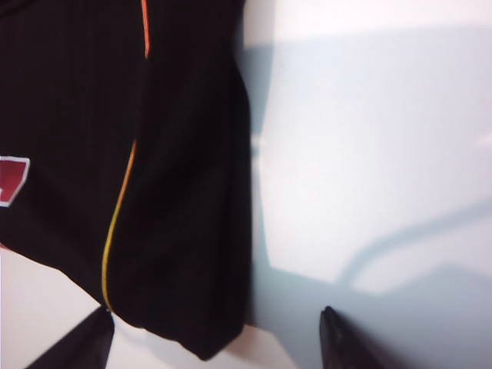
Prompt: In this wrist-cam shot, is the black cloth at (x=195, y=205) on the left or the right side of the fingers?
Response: Left

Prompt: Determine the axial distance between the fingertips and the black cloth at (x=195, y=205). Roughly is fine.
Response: About 4 centimeters

